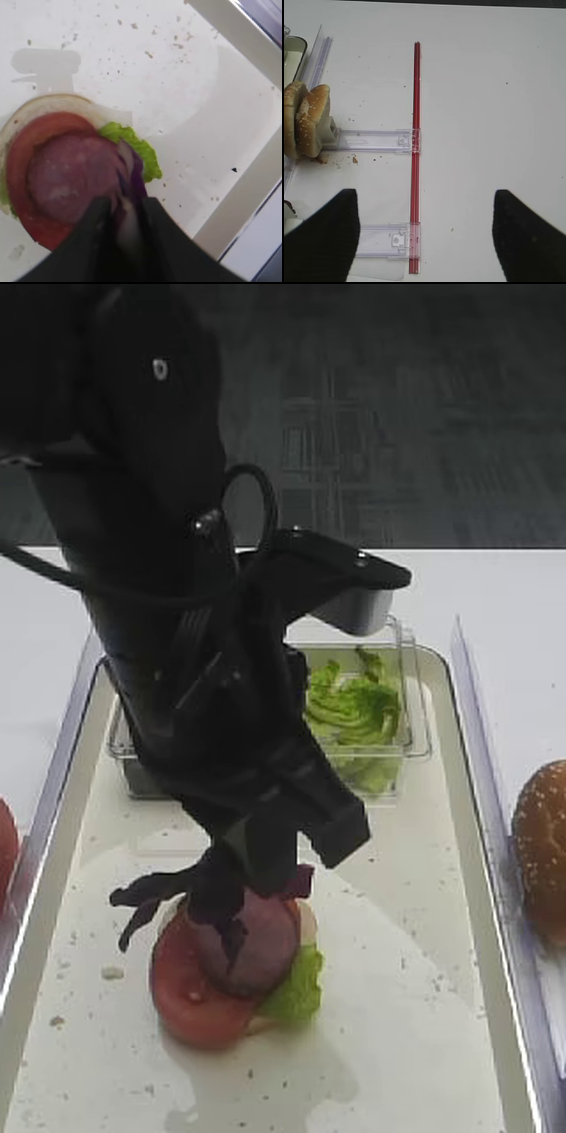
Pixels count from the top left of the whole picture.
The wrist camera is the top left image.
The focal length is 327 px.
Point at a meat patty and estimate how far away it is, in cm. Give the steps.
Pixel: (69, 177)
Endpoints: (35, 202), (113, 143)
Size in the image = √((113 - 35)² + (202 - 143)²) = 98 px
Actual size ≈ 5.2 cm
Depth = focal length · actual size / size in the image = 327 · 5.2 / 98 = 17.4 cm
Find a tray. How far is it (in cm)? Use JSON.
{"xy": [271, 167], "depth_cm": 22.8}
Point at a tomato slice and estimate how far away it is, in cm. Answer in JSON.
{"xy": [26, 151], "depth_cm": 17.8}
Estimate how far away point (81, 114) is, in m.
0.191
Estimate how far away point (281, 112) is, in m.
0.235
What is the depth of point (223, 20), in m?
0.205
